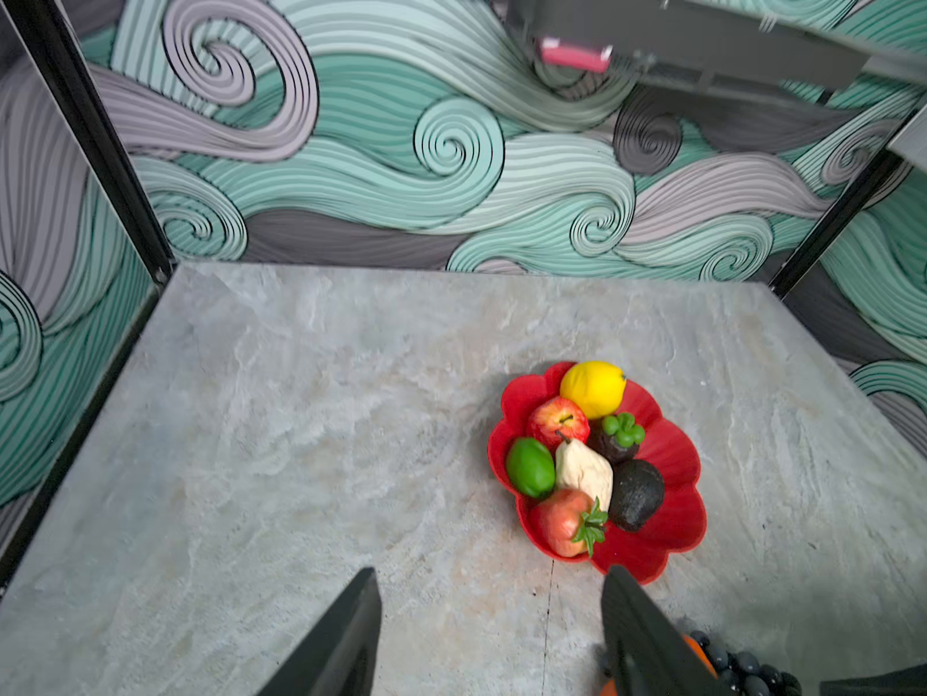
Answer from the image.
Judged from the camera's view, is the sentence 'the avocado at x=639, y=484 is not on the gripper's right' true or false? false
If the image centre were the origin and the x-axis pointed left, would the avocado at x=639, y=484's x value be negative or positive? negative
